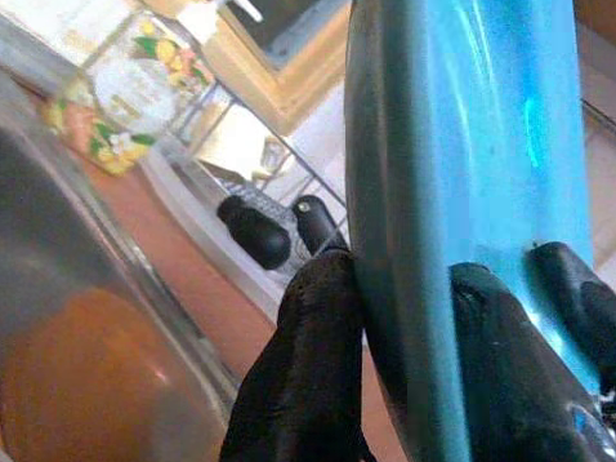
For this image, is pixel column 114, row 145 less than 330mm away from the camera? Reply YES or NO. NO
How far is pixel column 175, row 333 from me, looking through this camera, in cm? From the viewpoint of this photo, pixel column 175, row 333 is 30.4cm away.
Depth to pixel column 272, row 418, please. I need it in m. From the lens, pixel column 272, row 418 is about 0.063m away.
